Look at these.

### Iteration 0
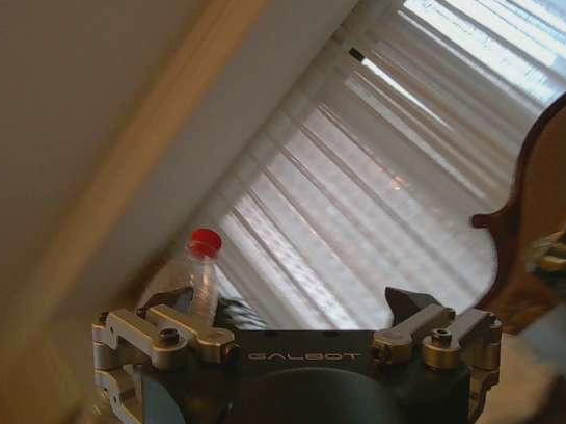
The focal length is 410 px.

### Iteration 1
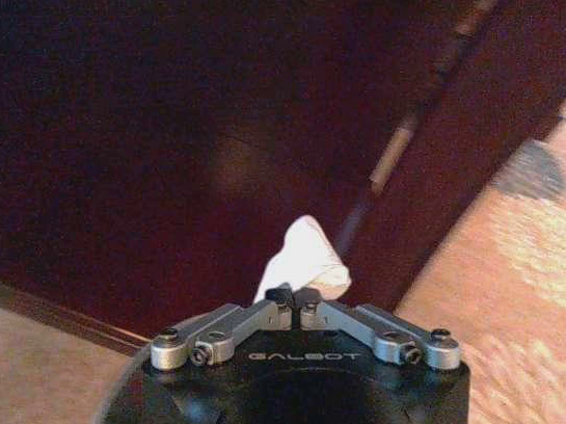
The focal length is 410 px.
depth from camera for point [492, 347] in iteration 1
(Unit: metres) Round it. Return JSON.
{"answer_m": 0.7}
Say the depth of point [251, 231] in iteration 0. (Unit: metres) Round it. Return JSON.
{"answer_m": 2.8}
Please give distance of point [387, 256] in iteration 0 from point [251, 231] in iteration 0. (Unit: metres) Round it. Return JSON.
{"answer_m": 0.9}
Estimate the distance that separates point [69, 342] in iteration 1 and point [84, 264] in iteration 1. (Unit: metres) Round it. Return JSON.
{"answer_m": 0.1}
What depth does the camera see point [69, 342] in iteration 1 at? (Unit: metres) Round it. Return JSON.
{"answer_m": 0.6}
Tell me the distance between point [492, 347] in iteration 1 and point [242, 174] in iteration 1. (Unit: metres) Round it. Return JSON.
{"answer_m": 0.6}
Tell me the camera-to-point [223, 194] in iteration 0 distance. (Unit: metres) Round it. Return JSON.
{"answer_m": 2.9}
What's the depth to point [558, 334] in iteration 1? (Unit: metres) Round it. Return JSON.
{"answer_m": 0.8}
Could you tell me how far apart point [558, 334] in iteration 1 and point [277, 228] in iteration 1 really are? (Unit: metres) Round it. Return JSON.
{"answer_m": 0.6}
